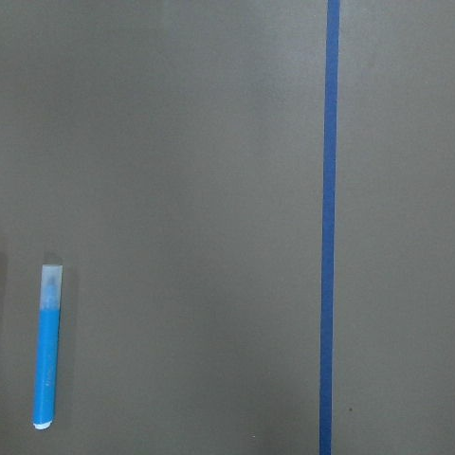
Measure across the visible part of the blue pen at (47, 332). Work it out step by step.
Physical size ≈ 13.3 cm
Opposite edges: (42, 429), (51, 264)
Apparent size = √((51 − 42)² + (429 − 264)²) = 165 px
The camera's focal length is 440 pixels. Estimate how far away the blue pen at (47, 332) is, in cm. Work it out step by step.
Distance = focal length × physical size / apparent size = 440 × 13.3 / 165 = 35.5 cm
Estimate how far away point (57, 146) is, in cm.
35.9
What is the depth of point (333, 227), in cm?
36.3
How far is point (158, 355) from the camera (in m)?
0.363
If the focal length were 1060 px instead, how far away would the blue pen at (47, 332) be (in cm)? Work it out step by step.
Distance = focal length × physical size / apparent size = 1060 × 13.3 / 165 = 85.4 cm
